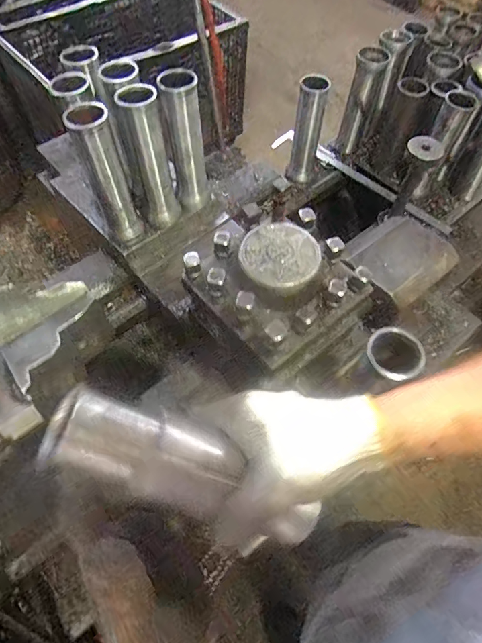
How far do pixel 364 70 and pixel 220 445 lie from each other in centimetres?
71.8

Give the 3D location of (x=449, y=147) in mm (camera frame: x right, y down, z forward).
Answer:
(367, -307, 719)

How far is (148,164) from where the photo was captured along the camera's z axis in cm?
56.2

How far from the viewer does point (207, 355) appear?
621 mm

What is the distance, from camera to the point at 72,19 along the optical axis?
1700mm

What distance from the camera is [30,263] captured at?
123.4 centimetres

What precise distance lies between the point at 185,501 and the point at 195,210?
50.3cm

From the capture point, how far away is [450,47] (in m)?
0.719

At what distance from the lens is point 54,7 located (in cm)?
169.3

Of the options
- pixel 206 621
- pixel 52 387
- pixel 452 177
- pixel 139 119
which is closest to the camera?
pixel 206 621

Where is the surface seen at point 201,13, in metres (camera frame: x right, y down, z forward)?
(-0.064, -0.503, 0.665)

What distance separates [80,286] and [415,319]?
0.477 meters

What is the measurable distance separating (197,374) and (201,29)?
57.0 centimetres

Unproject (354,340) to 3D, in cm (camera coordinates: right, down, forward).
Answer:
(14.6, 2.5, 52.3)

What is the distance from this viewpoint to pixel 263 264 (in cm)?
40.2

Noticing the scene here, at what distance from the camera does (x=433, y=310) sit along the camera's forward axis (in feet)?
2.076

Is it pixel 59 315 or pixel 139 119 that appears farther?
pixel 139 119

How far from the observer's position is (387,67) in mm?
742

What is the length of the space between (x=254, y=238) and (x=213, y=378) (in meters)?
0.240

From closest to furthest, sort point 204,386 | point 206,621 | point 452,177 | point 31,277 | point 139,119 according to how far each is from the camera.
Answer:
1. point 206,621
2. point 139,119
3. point 204,386
4. point 452,177
5. point 31,277

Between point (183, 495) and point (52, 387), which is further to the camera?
point (52, 387)

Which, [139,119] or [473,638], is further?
[139,119]

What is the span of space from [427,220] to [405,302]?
0.295 meters
